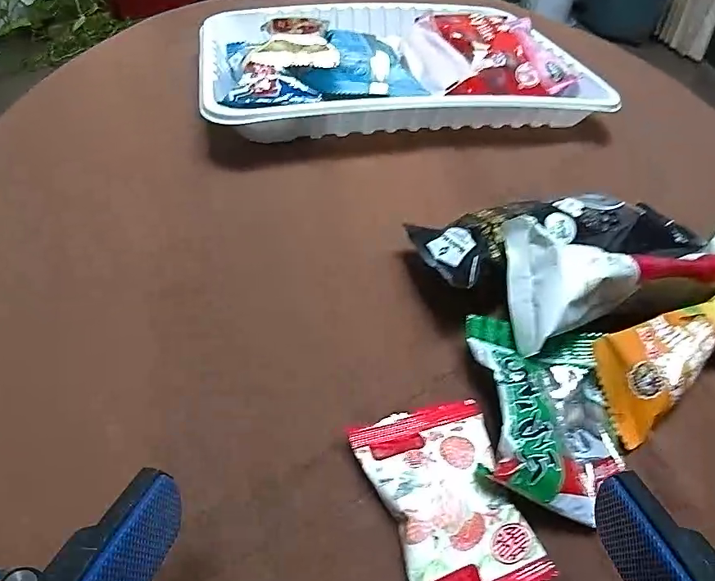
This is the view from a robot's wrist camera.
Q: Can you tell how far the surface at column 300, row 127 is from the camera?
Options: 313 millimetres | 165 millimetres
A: 313 millimetres
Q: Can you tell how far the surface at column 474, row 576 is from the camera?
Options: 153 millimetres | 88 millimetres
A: 153 millimetres
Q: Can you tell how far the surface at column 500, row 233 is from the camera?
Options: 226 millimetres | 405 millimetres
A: 226 millimetres
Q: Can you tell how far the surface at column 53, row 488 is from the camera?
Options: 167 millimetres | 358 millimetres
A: 167 millimetres
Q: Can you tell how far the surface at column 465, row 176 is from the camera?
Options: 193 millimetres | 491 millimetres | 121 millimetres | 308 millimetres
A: 308 millimetres
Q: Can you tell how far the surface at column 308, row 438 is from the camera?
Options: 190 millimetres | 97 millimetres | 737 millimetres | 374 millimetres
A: 190 millimetres
